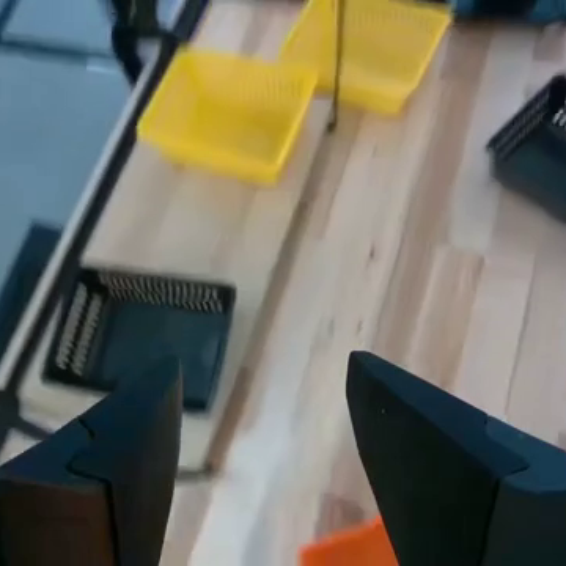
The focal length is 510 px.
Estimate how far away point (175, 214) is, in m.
0.536
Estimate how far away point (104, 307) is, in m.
0.505
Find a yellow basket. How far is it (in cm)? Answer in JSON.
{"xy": [228, 107], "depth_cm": 56.9}
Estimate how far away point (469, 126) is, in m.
0.541
